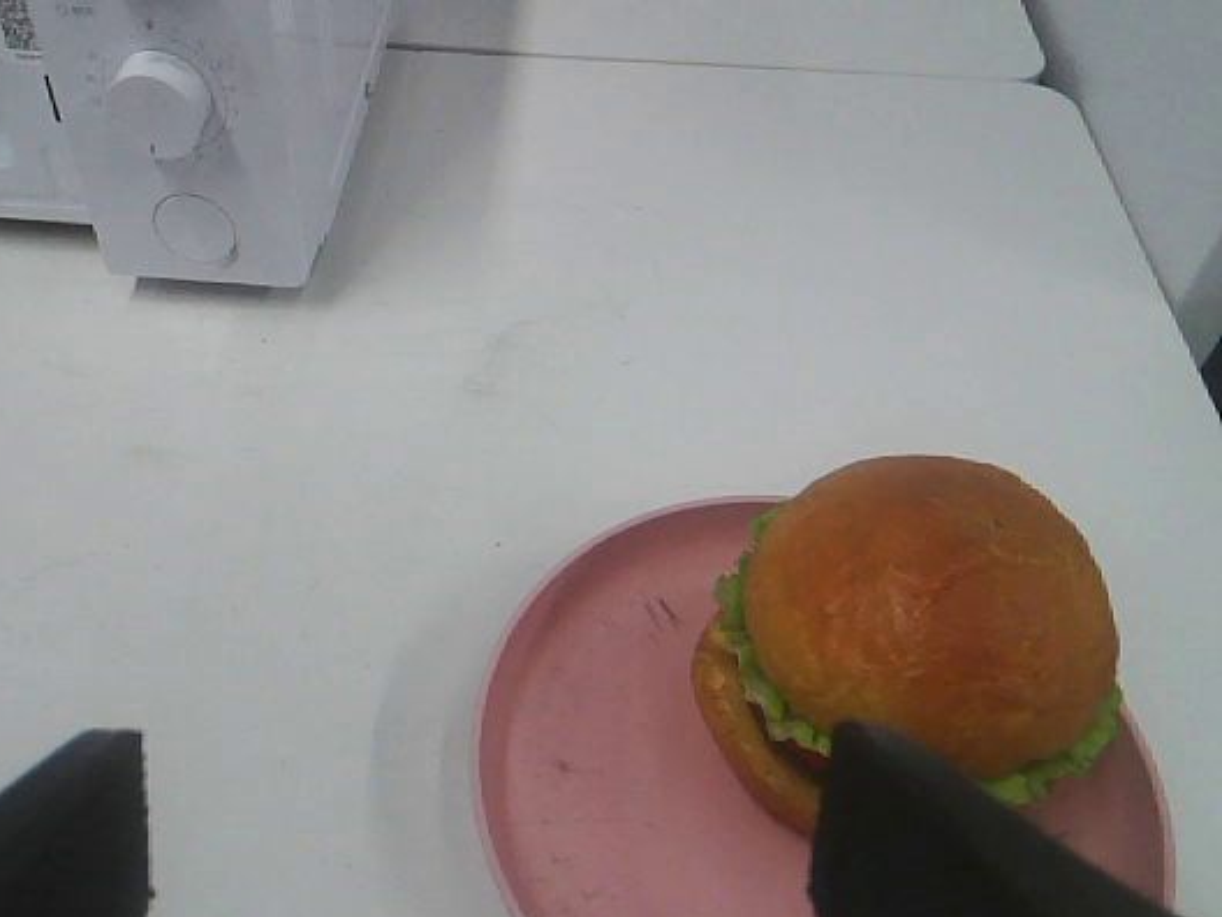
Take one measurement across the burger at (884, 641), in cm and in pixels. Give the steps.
Actual size ≈ 12.4 cm
Opposite edges: (694, 669), (1113, 608)
Size in pixels = √((1113 - 694)² + (669 - 608)²) = 423 px
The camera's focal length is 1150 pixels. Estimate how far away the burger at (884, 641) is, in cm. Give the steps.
Depth = focal length · actual size / size in pixels = 1150 · 12.4 / 423 = 33.7 cm
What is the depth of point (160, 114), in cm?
44.4
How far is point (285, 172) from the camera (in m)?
0.479
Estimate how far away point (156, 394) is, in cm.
50.4
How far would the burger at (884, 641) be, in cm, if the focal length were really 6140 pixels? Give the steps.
Depth = focal length · actual size / size in pixels = 6140 · 12.4 / 423 = 180.0 cm
